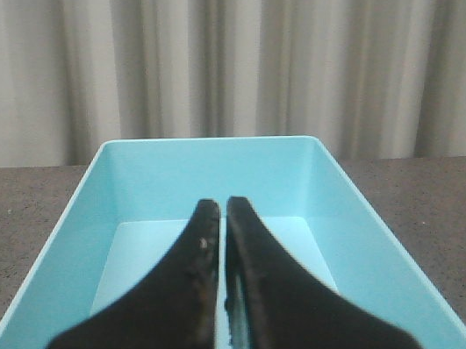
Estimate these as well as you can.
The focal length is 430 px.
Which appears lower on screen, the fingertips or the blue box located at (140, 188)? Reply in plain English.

The fingertips are lower in the image.

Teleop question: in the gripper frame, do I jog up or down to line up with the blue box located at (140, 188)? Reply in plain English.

In the gripper's frame, the vertical direction toward the blue box located at (140, 188) is down.

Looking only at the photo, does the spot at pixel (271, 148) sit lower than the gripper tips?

No.

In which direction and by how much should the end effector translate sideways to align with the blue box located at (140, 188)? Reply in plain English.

Compared with the fingertips, the blue box sits off to the side by 0.085 m to the left.

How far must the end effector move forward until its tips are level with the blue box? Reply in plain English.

In the gripper's forward direction, the gap from the tips to the blue box measures 0.341 m.

